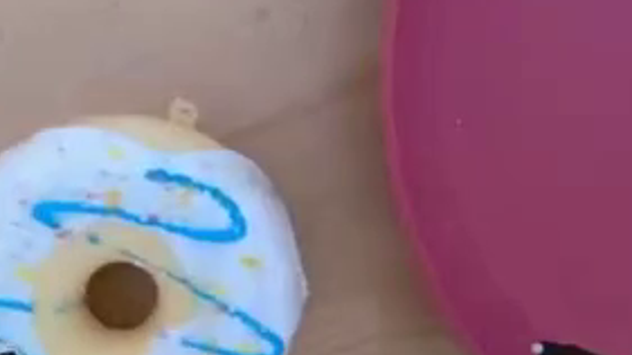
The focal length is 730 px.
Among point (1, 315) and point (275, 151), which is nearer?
point (1, 315)

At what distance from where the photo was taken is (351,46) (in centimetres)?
18.7

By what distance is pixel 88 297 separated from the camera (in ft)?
0.521

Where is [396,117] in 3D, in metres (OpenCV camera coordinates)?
(0.018, -0.013, 0.174)

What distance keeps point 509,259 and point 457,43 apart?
5.4 centimetres

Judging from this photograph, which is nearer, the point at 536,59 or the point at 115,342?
the point at 115,342

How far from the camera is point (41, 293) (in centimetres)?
15.2

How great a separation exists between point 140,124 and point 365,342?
0.084 meters

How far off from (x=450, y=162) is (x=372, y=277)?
3.6cm

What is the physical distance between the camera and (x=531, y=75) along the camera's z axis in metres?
0.184

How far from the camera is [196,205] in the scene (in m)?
0.152

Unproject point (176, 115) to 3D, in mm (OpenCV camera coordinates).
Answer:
(-35, -15, 181)

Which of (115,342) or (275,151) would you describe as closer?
(115,342)

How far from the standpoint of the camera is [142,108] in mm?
181

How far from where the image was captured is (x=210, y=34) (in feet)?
0.597

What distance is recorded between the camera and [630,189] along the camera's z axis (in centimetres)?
18.6

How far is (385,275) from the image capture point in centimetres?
19.3

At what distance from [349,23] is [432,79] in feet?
0.083

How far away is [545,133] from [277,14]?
0.071 m

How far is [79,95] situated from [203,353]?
72 mm

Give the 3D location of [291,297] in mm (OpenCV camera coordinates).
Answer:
(-6, 27, 161)
